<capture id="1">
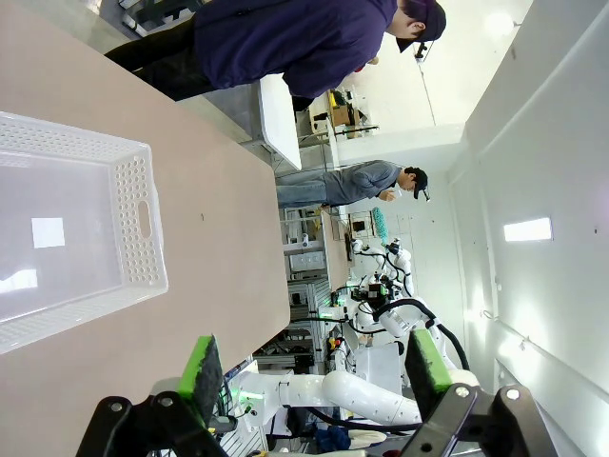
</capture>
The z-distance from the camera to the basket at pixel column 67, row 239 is 0.37 m.
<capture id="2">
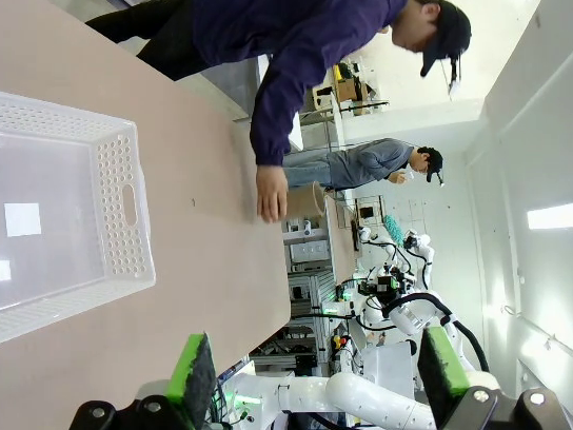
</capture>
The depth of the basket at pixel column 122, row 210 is 0.47 m.
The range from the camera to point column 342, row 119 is 4.64 m.
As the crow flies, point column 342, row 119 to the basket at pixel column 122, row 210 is 4.43 m.
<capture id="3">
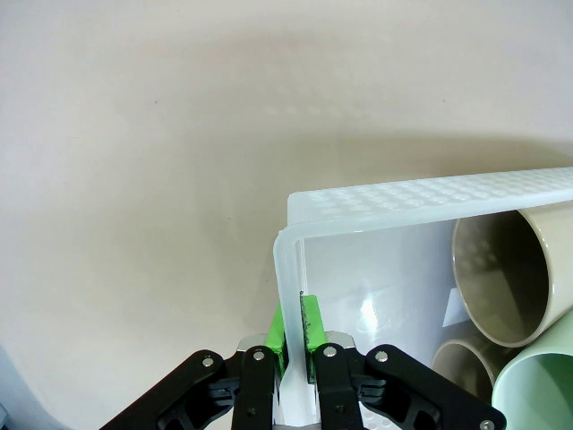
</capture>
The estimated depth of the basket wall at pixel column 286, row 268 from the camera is 0.11 m.
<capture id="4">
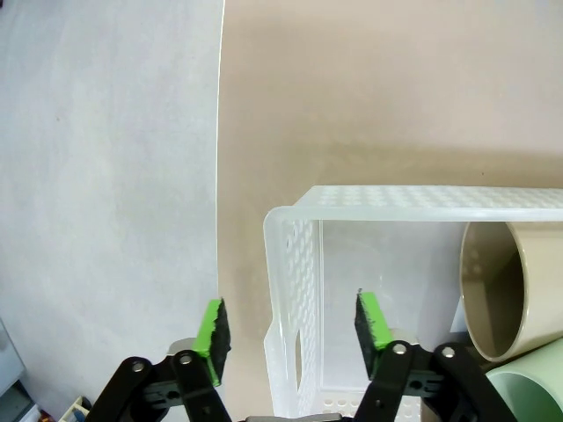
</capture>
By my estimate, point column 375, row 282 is 0.21 m from the camera.
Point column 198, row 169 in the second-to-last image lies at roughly 0.20 m from the camera.
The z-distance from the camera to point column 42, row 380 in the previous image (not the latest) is 0.32 m.
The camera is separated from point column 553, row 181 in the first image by 2.18 m.
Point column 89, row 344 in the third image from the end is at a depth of 0.42 m.
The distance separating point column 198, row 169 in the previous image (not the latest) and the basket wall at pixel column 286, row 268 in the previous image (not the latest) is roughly 0.12 m.
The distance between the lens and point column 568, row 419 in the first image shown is 1.75 m.
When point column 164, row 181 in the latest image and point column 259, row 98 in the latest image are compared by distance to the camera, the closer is point column 259, row 98 in the latest image.
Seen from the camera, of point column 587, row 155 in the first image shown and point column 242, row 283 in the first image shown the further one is point column 587, row 155 in the first image shown.
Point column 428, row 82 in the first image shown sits 3.75 m from the camera.
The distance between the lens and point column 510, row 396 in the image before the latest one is 0.14 m.
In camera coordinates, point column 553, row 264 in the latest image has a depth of 0.11 m.
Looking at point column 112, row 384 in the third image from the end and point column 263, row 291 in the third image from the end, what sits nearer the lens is point column 112, row 384 in the third image from the end.
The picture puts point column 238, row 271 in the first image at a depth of 0.86 m.
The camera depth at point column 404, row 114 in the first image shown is 4.19 m.
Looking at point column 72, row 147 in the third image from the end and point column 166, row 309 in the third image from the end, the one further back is point column 166, row 309 in the third image from the end.
